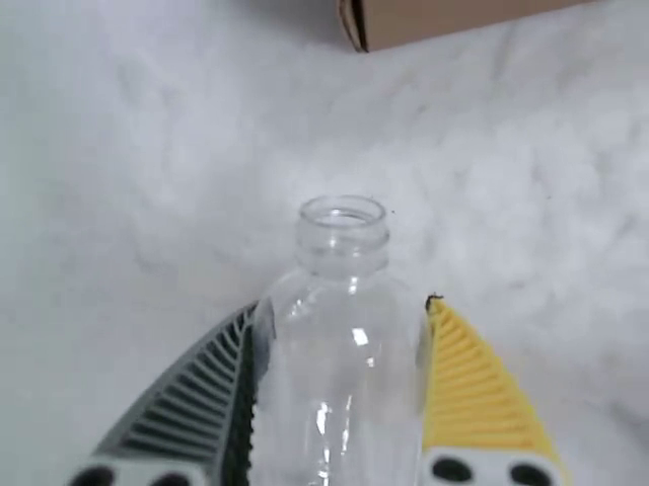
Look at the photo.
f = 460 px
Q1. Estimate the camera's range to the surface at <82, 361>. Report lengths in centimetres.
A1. roughly 17 cm

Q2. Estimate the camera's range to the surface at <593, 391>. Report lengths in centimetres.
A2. roughly 14 cm

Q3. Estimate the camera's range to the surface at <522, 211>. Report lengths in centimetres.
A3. roughly 14 cm

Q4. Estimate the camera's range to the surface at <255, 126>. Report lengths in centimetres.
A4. roughly 15 cm

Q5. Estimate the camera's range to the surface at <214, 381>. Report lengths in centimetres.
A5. roughly 10 cm

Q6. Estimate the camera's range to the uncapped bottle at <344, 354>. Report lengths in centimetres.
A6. roughly 14 cm

